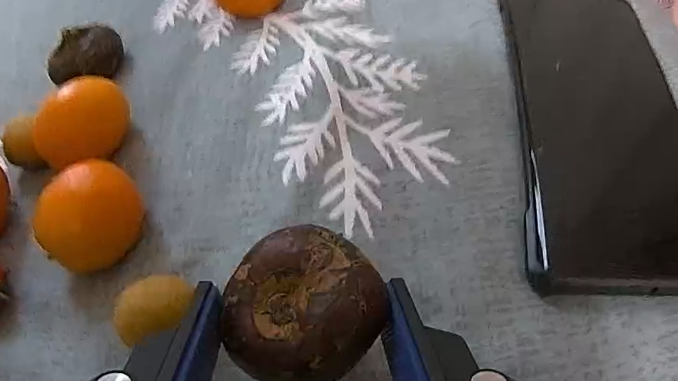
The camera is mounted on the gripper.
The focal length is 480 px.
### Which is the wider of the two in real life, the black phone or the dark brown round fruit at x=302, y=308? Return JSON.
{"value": "black phone"}

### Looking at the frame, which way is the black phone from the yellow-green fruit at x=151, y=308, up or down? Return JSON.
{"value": "up"}

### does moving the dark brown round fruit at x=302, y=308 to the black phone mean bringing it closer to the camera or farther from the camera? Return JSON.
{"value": "farther"}

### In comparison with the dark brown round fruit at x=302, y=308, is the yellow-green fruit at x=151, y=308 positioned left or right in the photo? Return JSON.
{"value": "left"}

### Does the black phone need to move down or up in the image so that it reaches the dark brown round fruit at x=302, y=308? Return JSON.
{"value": "down"}

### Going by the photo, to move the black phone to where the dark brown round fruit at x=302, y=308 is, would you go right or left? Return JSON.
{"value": "left"}

